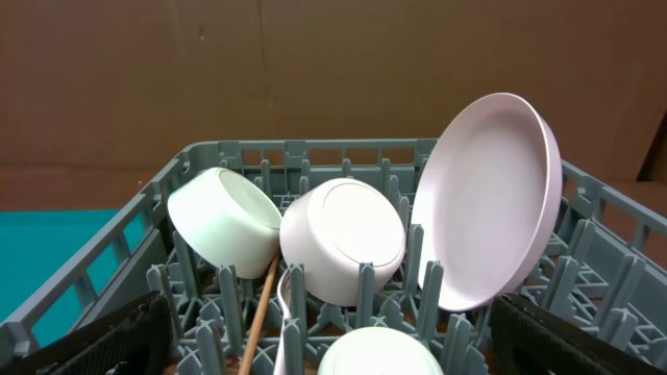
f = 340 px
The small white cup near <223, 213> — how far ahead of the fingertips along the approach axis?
Roughly 17.8 cm.
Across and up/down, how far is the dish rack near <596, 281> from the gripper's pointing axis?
26.9 cm right / 15.9 cm down.
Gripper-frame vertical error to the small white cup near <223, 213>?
6.8 cm down.
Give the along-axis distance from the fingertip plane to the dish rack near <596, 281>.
Roughly 19.9 cm.
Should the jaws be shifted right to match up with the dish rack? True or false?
True.
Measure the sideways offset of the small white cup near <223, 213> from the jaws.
9.1 cm left.
